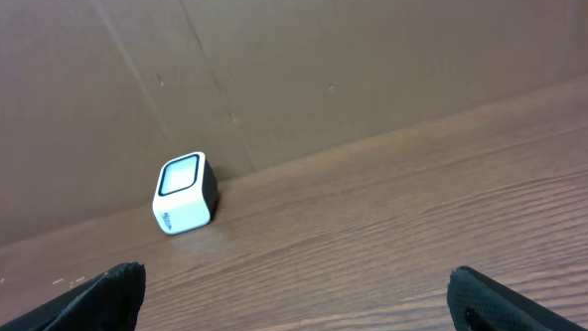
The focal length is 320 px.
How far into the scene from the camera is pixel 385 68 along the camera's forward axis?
568mm

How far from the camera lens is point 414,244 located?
34.7cm

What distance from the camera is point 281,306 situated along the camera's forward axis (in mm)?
333

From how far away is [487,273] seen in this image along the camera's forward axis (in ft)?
0.942

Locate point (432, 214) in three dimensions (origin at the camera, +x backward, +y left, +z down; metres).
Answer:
(-0.378, -0.164, 0.057)

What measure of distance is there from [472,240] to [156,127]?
1.885 ft

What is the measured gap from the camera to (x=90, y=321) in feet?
0.242

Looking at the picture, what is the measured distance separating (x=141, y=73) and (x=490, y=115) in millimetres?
625

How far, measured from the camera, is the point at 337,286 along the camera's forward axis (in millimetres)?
331

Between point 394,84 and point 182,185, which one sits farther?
point 394,84

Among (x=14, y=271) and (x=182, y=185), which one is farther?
(x=14, y=271)

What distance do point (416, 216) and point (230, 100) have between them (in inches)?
15.47

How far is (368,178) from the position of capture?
0.497 meters

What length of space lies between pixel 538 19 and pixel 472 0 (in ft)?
0.385

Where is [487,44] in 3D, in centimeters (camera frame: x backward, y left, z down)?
(-54.1, -33.0, -20.7)

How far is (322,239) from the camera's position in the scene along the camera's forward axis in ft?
1.334

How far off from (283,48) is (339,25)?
10.2 cm

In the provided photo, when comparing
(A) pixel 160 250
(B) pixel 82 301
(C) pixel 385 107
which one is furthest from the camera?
(C) pixel 385 107

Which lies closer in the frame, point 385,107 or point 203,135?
point 385,107

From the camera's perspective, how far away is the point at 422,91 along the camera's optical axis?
1.908 ft

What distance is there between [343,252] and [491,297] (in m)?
0.306

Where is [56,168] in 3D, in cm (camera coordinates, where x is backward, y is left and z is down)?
(-69.7, 51.7, 0.7)

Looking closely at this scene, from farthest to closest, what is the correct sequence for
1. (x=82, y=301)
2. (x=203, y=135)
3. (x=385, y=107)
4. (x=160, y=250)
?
(x=203, y=135), (x=385, y=107), (x=160, y=250), (x=82, y=301)
